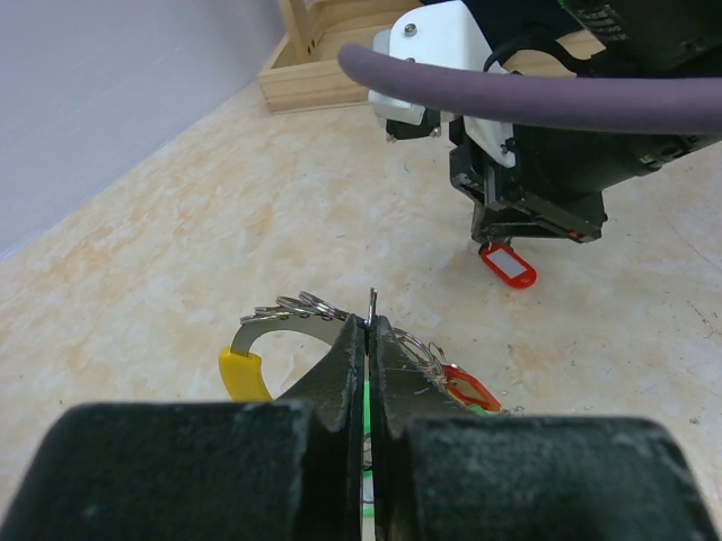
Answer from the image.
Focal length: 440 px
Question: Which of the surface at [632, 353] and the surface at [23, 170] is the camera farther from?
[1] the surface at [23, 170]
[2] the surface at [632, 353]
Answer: [1] the surface at [23, 170]

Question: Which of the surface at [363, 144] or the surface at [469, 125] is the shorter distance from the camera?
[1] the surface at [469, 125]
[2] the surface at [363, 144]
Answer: [1] the surface at [469, 125]

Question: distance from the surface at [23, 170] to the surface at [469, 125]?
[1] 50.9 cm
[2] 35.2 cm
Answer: [1] 50.9 cm

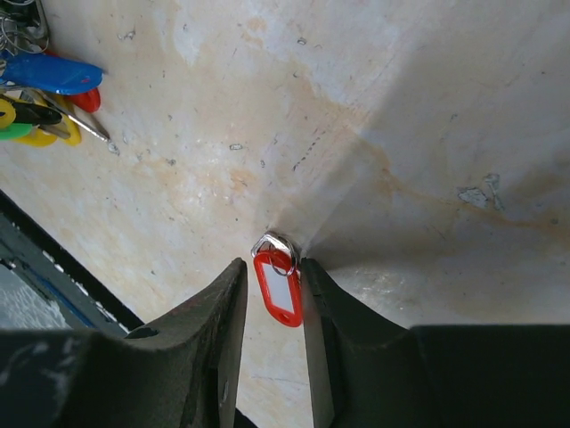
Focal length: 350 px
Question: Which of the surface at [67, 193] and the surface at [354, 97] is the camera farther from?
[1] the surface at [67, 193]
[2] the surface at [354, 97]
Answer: [1] the surface at [67, 193]

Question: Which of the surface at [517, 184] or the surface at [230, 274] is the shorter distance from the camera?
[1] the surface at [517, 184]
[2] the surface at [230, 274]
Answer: [1] the surface at [517, 184]

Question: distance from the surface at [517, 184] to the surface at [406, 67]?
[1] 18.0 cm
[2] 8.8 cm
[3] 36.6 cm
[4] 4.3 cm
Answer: [4] 4.3 cm

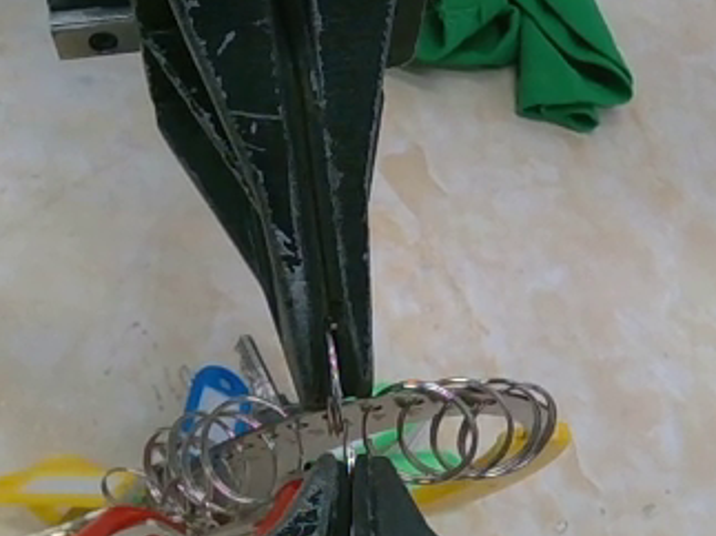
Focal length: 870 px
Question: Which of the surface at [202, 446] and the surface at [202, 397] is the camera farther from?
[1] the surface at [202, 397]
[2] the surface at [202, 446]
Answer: [1] the surface at [202, 397]

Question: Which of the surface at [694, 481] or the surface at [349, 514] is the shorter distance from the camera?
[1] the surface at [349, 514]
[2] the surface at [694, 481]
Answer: [1] the surface at [349, 514]

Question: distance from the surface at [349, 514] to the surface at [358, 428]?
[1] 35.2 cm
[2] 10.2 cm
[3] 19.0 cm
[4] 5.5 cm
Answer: [4] 5.5 cm

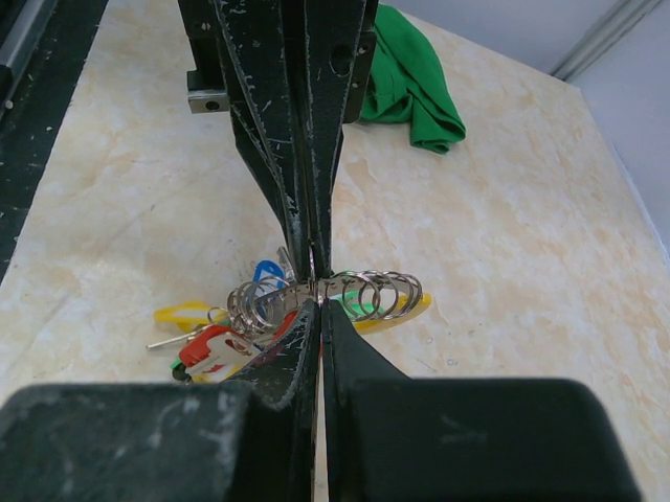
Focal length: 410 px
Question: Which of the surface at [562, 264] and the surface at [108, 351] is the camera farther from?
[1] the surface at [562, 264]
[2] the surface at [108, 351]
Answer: [1] the surface at [562, 264]

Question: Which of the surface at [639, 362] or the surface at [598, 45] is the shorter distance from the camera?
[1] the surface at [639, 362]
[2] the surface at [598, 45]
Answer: [1] the surface at [639, 362]

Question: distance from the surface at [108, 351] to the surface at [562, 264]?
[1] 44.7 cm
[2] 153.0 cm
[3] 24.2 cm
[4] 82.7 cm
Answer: [1] 44.7 cm

